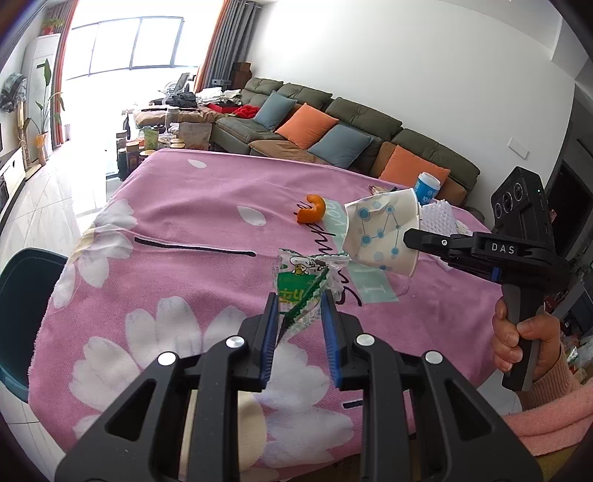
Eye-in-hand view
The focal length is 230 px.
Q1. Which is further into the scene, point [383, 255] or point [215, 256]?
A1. point [383, 255]

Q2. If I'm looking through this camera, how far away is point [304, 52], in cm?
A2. roughly 192.9 centimetres

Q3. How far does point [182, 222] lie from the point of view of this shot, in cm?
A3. roughly 19.2 centimetres

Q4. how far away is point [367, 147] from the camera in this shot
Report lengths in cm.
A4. roughly 146.2 centimetres

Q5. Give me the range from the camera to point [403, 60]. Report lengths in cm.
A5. roughly 130.0 centimetres

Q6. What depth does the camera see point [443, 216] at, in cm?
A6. roughly 32.4 centimetres

